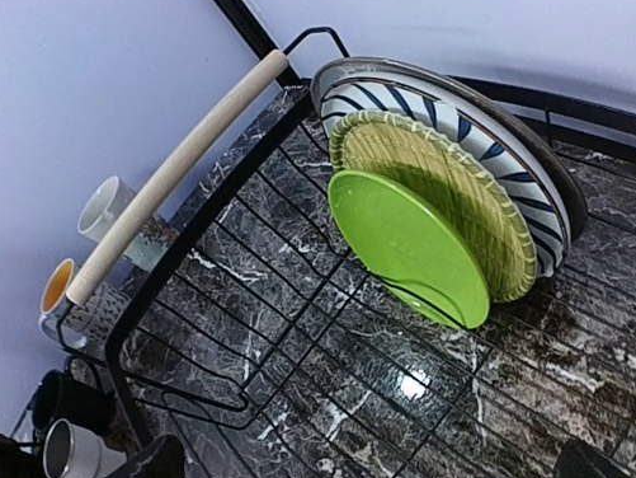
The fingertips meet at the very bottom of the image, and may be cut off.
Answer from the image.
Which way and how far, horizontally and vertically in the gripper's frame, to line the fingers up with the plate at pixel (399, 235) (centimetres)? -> 2.1 cm to the right; 4.1 cm down
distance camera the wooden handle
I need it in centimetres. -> 29.4 cm
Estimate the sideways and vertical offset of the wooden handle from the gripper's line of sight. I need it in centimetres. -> 14.5 cm to the left; 1.2 cm up
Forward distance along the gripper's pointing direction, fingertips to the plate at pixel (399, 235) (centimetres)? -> 22.8 cm
